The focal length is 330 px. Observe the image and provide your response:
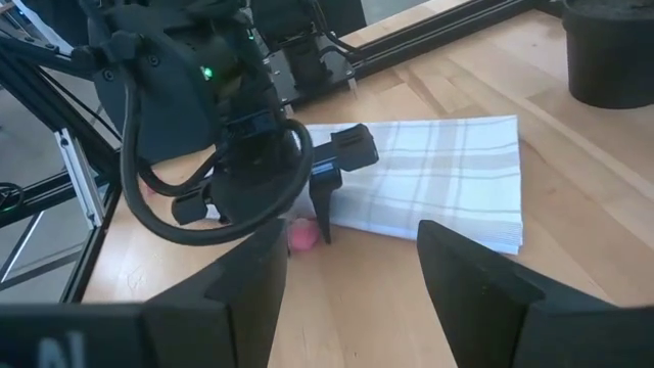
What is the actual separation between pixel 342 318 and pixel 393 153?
7.16 inches

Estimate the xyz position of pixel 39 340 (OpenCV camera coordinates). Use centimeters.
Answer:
(-3.1, 1.7, 3.5)

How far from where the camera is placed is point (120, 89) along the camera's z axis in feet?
0.570

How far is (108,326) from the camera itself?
0.112 feet

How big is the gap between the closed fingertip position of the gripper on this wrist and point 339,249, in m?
0.215

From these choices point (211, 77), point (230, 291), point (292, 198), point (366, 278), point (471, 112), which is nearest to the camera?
point (230, 291)

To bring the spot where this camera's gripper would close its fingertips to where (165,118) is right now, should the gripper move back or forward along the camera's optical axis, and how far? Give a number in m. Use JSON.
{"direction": "forward", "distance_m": 0.069}

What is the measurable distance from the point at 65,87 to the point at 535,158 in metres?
0.599

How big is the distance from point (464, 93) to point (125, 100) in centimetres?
38.7

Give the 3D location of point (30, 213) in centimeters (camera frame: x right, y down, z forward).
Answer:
(-50.1, 4.9, 54.6)

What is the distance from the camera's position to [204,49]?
18.5cm

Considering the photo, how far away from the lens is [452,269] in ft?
0.274

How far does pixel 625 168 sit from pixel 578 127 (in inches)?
2.50

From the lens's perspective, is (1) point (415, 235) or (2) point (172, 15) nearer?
(2) point (172, 15)

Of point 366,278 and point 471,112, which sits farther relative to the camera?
point 471,112

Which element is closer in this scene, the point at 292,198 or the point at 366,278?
the point at 292,198

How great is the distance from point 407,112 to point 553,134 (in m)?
0.167

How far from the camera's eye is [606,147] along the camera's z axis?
0.993 feet

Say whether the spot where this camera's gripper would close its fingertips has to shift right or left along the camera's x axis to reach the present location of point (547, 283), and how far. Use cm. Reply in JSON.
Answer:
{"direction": "right", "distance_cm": 3.4}

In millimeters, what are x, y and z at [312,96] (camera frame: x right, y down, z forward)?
(-26, -134, 505)

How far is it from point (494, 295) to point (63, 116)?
59.1cm

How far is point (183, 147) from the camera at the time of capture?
0.185m

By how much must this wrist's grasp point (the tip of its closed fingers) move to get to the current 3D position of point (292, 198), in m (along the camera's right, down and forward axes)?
(-0.034, -0.009, 0.104)

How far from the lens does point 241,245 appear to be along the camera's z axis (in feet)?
0.281

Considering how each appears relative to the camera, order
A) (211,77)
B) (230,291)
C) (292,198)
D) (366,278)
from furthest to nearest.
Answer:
(366,278) > (292,198) > (211,77) > (230,291)

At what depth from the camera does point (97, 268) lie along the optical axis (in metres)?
0.408

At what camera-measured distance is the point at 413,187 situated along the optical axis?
1.044ft
